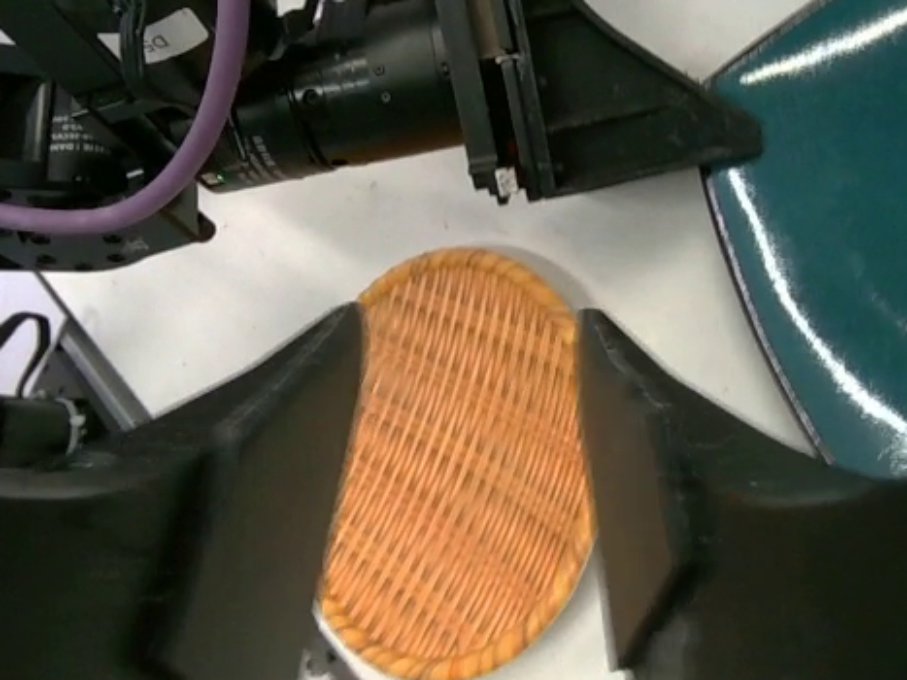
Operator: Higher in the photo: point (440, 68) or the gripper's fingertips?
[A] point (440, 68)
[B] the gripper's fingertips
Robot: [A] point (440, 68)
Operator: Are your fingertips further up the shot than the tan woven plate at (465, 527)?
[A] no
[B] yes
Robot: [B] yes
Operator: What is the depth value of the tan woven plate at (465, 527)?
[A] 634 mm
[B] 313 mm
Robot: [B] 313 mm
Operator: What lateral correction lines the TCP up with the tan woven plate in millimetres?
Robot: left: 9 mm
